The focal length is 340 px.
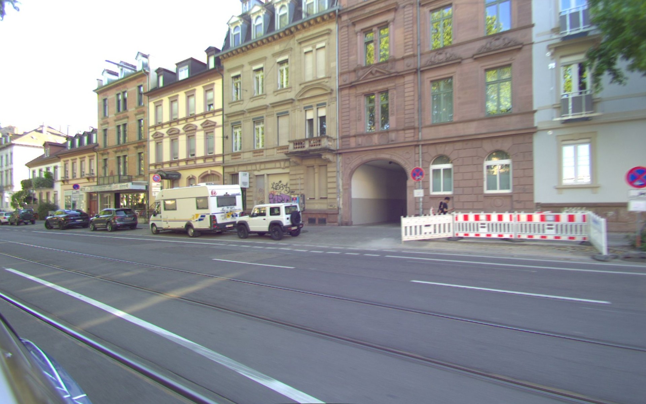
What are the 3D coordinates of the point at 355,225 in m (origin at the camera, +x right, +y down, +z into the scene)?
(2.36, 1.50, 21.07)

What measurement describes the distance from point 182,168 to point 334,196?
629 inches

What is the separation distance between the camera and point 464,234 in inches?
526

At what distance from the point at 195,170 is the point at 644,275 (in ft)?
91.7

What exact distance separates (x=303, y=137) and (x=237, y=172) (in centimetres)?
660

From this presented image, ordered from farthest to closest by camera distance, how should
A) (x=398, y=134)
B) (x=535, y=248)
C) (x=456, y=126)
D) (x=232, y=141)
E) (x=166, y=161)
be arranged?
(x=166, y=161) → (x=232, y=141) → (x=398, y=134) → (x=456, y=126) → (x=535, y=248)

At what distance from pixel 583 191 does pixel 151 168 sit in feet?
108

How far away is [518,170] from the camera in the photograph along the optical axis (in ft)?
50.3

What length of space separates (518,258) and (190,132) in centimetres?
2632

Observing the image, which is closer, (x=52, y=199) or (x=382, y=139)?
(x=382, y=139)

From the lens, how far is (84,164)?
1608 inches

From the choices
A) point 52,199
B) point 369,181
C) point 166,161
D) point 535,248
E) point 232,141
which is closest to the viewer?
point 535,248

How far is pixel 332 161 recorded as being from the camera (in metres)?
20.5

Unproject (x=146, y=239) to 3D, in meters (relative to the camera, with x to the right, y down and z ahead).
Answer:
(-9.60, 2.10, 18.75)

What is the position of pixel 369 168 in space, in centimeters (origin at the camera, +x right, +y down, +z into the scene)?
(356, -213, 2304)

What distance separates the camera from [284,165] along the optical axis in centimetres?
2291

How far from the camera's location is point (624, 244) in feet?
36.6

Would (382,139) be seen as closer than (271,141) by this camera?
Yes

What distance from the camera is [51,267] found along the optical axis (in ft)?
29.3

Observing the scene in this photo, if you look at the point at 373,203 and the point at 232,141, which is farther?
the point at 232,141

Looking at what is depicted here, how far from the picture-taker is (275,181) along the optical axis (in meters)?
23.8

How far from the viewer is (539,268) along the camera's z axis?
26.4 feet

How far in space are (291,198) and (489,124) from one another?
12080 mm
